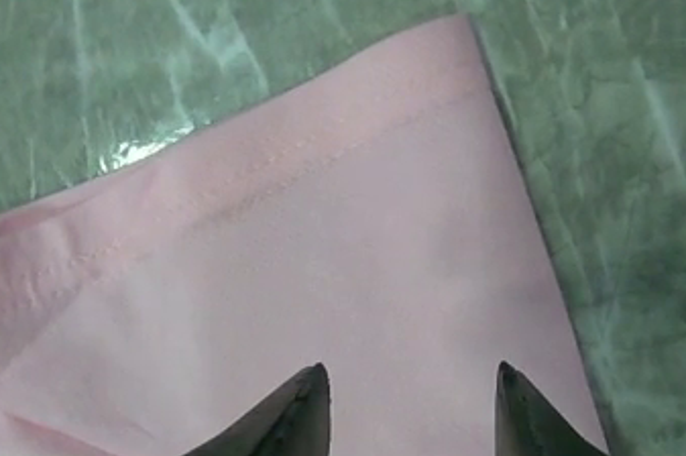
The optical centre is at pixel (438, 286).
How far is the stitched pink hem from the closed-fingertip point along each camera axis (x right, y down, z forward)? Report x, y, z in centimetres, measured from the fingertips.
(-9.3, -3.1, 6.2)
